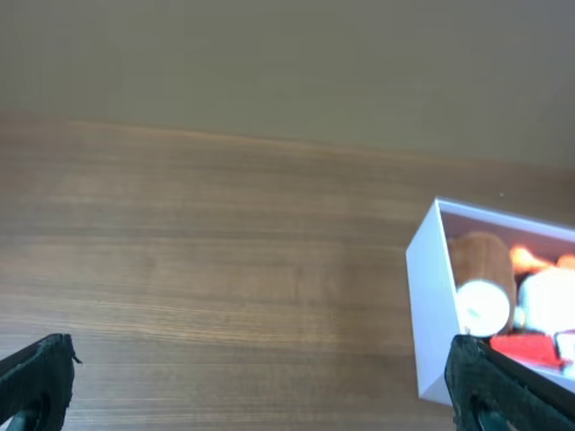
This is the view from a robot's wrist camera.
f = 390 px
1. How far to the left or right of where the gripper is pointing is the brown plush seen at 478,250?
0.224m right
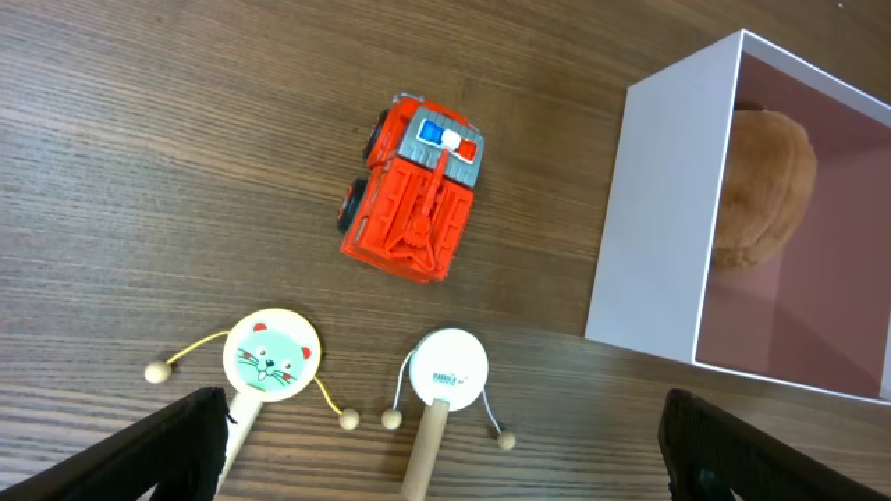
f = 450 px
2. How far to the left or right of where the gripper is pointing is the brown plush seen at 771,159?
0.197m right
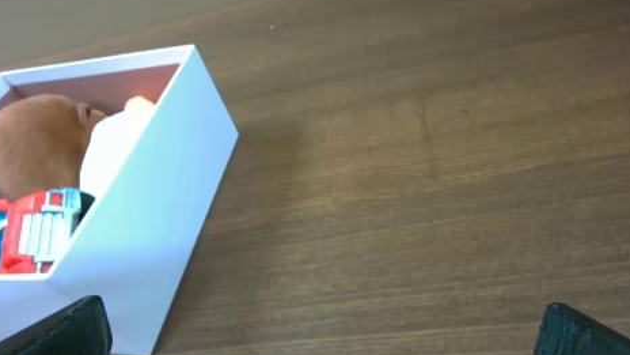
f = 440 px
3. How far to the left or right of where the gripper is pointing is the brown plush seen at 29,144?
0.214m left
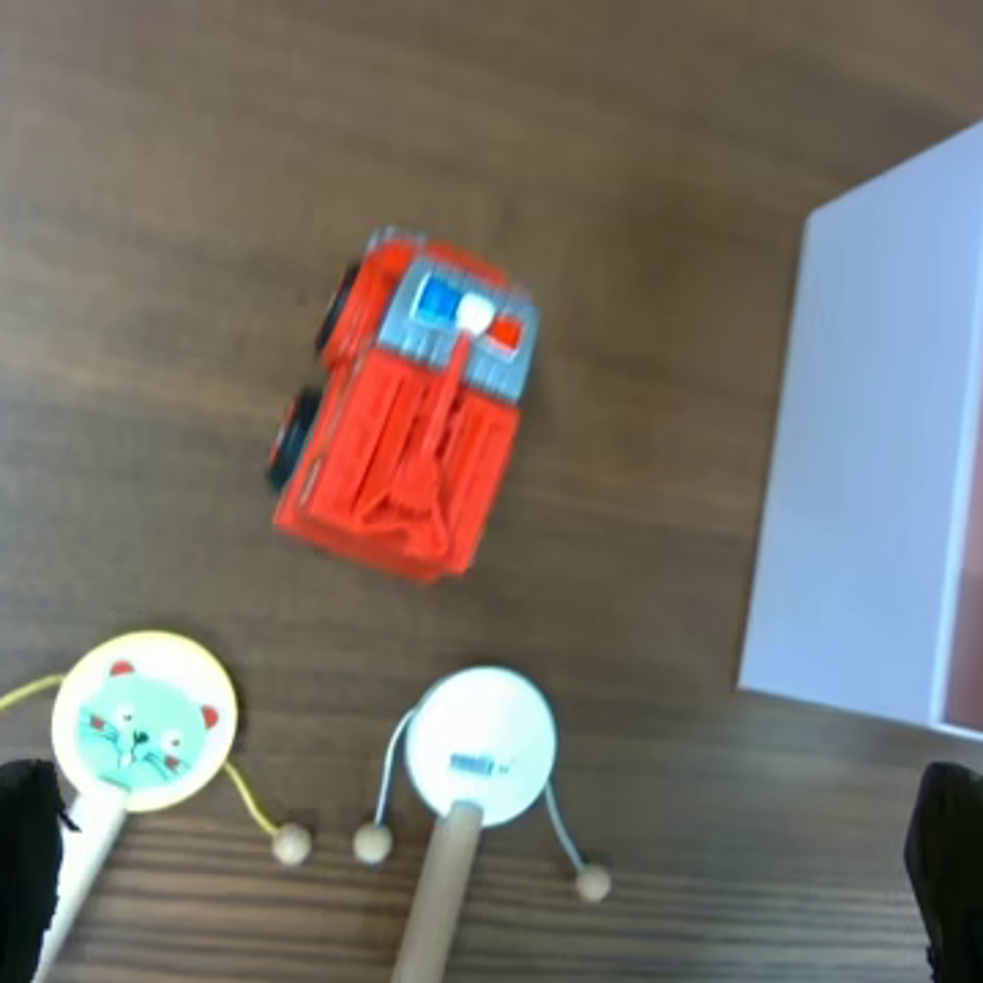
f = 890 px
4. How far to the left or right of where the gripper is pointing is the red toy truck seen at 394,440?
0.024m left
